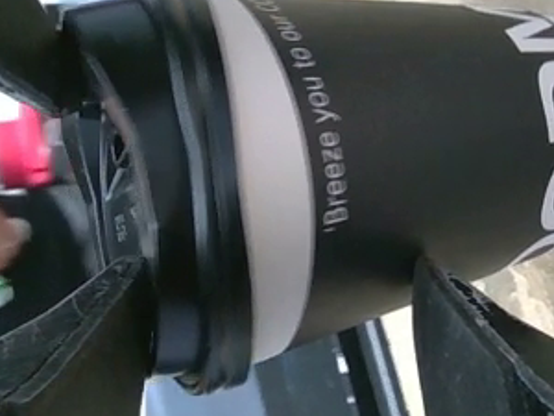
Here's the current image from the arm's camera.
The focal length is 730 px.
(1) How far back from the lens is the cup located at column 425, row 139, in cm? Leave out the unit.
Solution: 13.6
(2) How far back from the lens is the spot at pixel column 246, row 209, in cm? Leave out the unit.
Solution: 11.8
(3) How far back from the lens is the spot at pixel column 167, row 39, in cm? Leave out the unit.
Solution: 12.0
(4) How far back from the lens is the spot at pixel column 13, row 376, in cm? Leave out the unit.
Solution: 8.8
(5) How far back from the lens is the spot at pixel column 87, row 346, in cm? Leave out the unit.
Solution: 10.5
